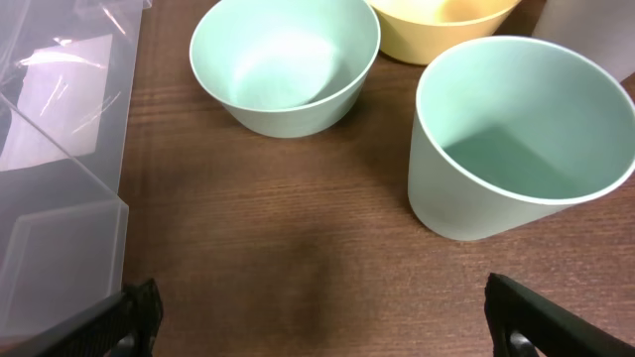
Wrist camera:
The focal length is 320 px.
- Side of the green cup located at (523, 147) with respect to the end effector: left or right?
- Hmm, right.
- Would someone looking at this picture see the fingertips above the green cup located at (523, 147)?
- No.
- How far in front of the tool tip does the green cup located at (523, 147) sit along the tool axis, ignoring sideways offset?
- 8.6 centimetres or so.
